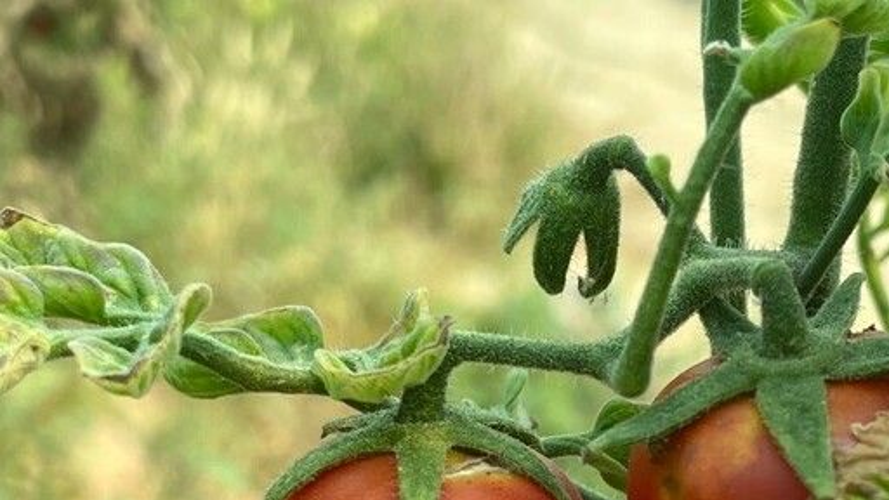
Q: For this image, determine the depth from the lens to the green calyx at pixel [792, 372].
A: Somewhere near 380 mm.
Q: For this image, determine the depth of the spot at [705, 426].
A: Somewhere near 382 mm.
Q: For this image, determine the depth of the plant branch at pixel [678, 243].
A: Somewhere near 353 mm.
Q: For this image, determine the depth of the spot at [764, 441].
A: Somewhere near 376 mm.
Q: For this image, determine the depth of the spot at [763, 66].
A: Somewhere near 349 mm.
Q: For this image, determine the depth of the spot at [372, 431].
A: Somewhere near 406 mm.
